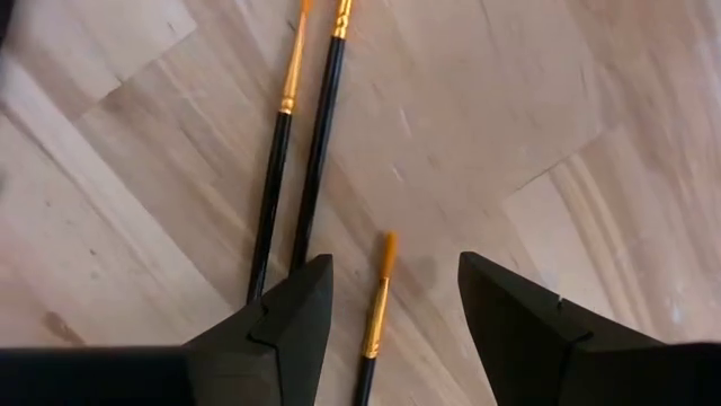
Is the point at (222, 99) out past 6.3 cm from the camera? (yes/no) yes
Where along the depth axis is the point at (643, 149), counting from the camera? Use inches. around 4.7 in
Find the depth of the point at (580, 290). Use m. around 0.131 m
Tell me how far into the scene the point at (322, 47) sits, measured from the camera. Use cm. around 10.3 cm
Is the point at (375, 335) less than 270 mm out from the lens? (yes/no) yes
